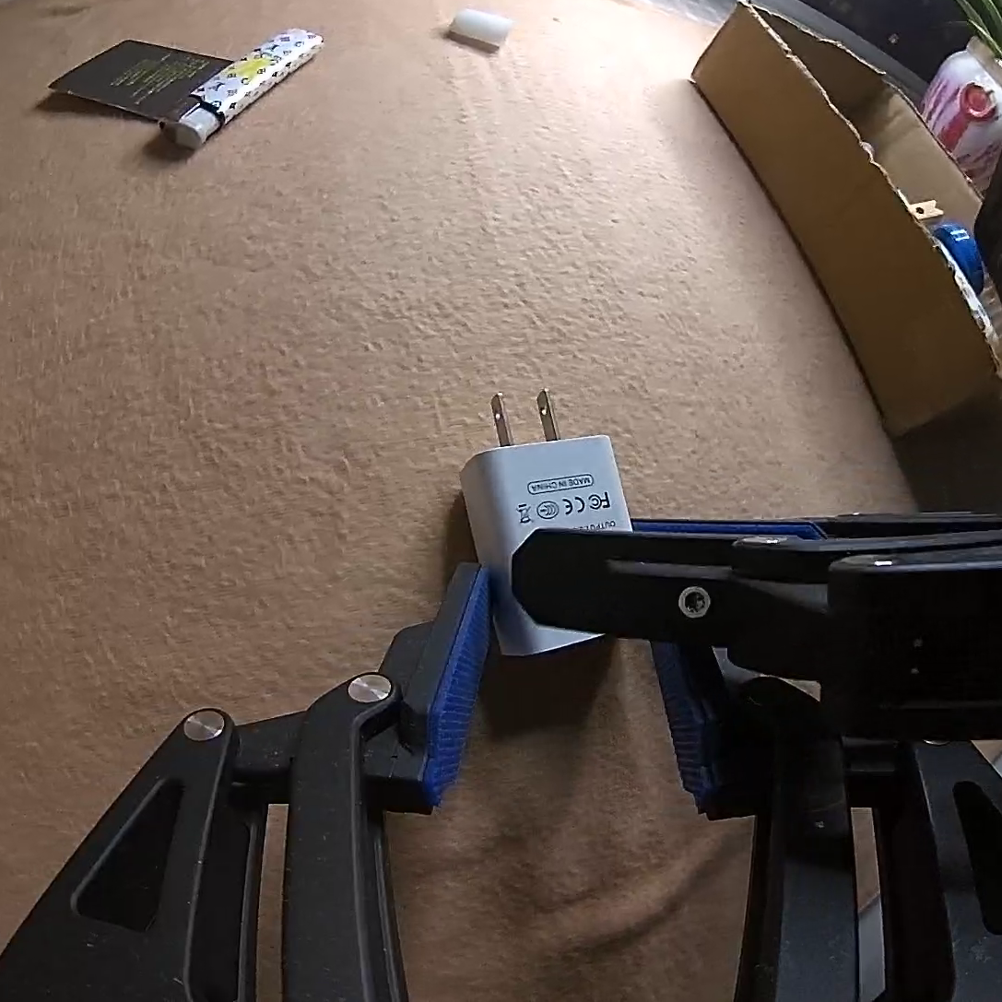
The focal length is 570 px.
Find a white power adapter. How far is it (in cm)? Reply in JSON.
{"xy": [546, 484], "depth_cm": 12.6}
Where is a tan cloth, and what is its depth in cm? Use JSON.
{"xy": [156, 413], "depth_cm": 11.7}
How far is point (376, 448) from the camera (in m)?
0.14
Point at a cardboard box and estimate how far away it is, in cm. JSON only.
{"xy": [796, 100], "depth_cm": 23.1}
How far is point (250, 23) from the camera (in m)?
0.18
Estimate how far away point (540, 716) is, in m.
0.13
